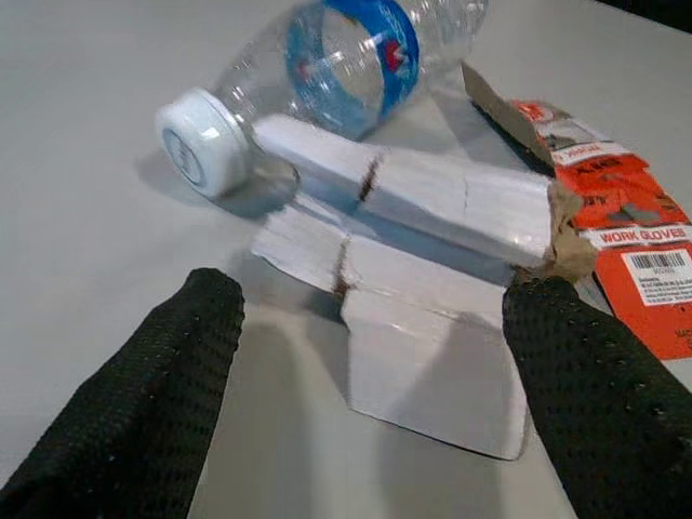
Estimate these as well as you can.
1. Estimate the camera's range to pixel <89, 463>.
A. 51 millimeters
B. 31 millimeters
A. 51 millimeters
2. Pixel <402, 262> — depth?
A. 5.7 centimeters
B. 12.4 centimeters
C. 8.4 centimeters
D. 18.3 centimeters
B. 12.4 centimeters
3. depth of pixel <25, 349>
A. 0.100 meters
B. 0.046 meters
A. 0.100 meters
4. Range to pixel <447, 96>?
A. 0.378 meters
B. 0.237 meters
B. 0.237 meters
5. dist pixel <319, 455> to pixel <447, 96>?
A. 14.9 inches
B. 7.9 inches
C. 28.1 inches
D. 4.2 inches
B. 7.9 inches
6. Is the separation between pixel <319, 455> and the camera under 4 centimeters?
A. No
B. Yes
A. No
